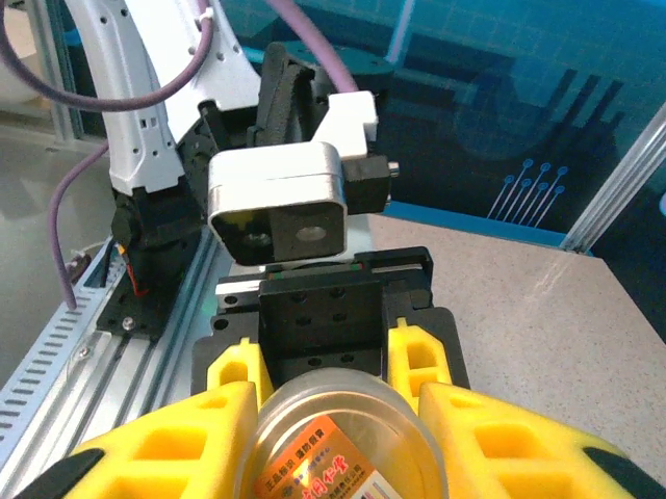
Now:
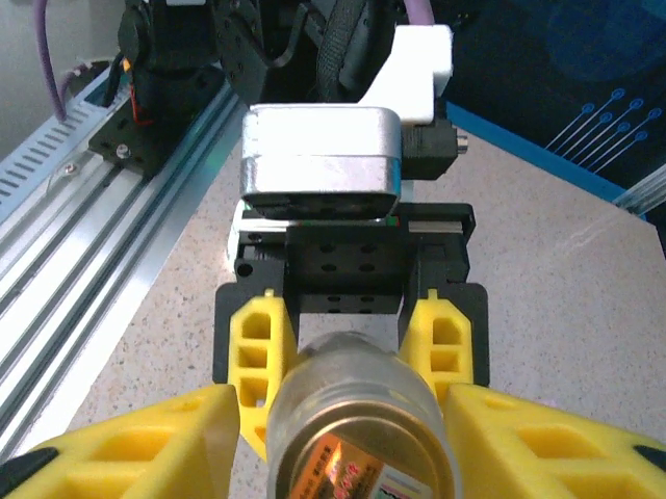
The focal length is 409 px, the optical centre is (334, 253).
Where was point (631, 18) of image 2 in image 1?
[514, 110]
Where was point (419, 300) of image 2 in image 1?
moved
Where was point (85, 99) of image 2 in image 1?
[85, 284]
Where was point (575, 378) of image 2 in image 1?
[586, 420]
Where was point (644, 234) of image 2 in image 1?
[595, 268]
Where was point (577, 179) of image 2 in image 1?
[522, 236]
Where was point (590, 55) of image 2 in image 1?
[495, 141]
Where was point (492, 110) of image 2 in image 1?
[433, 199]
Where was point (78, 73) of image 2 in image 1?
[75, 264]
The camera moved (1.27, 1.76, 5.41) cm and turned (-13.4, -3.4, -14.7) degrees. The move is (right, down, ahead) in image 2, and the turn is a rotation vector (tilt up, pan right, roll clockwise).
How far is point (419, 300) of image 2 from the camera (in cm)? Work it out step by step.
In image 1: it moved, so can't triangulate
Depth ≈ 14.9 cm
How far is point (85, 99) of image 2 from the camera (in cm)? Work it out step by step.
In image 1: (85, 284)
Lens distortion: small
With the camera's turn undone = (85, 284) rotated by (13.4, 3.4, 14.7) degrees = (123, 128)
Shift in x = 123 - 85 = 38 px
Pixels from centre = 123 - 334 = -211 px
Depth = (focal length × move right - pixels from centre × move ahead) / shift = (409 × 1.27 - (-211) × 5.41) / 38 = (519.43 - (-1141.51)) / 38 = 1660.94 / 38 = 43.7 cm
